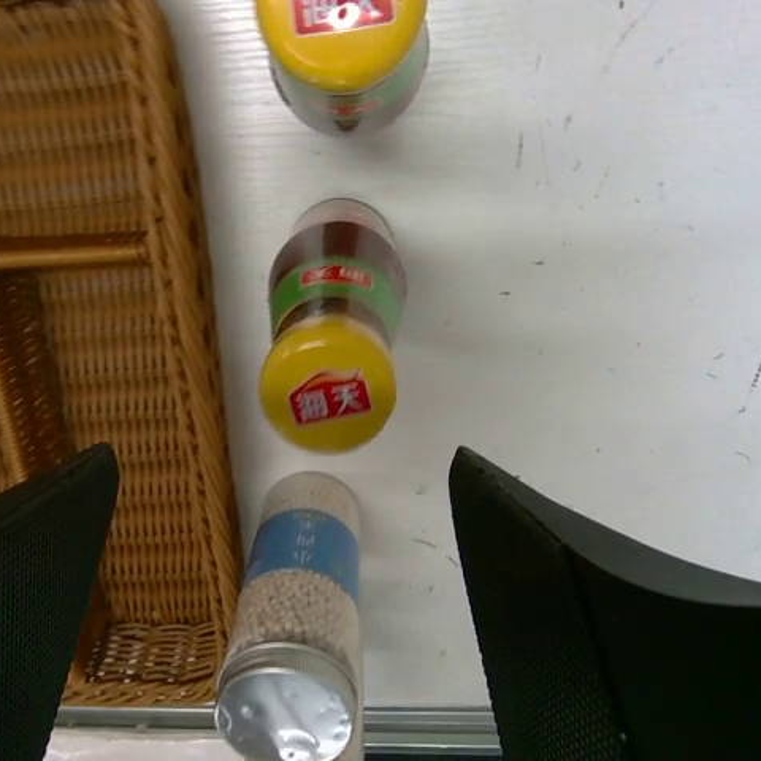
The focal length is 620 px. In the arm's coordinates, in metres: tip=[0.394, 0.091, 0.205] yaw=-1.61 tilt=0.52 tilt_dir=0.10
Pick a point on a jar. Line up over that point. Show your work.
Jar: pixel (347, 59)
Where the gripper would land: (283, 450)
Offset right in the image ≈ 0.013 m
Offset up in the image ≈ 0.088 m
Image right, in the arm's axes = (cos(yaw), sin(yaw)) = (cos(-1.61), sin(-1.61)) = (-0.039, -0.999)
Image up, in the arm's axes = (-sin(yaw), cos(yaw)) = (0.999, -0.039)
Move = offset right · image right + offset up · image up = 0.013 · (-0.039, -0.999) + 0.088 · (0.999, -0.039) = (0.087, -0.016) m
Goal = tip + move = (0.394, 0.091) + (0.087, -0.016) = (0.481, 0.075) m
Length of the move = √(0.087² + (-0.016)²) = 0.088 m
Lined up already (within 0.02 m)? 0.088 ≥ 0.02, so no
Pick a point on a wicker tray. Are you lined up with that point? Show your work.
Wicker tray: pixel (7, 292)
Where the gripper would land: (283, 450)
Offset right in the image ≈ -0.156 m
Offset up in the image ≈ 0.004 m
Image right, in the arm's axes = (cos(yaw), sin(yaw)) = (cos(-1.61), sin(-1.61)) = (-0.039, -0.999)
Image up, in the arm's axes = (-sin(yaw), cos(yaw)) = (0.999, -0.039)
Move = offset right · image right + offset up · image up = -0.156 · (-0.039, -0.999) + 0.004 · (0.999, -0.039) = (0.010, 0.156) m
Goal = tip + move = (0.394, 0.091) + (0.010, 0.156) = (0.404, 0.247) m
Length of the move = √(0.010² + 0.156²) = 0.156 m
Lined up (within 0.02 m)? 0.156 ≥ 0.02, so no
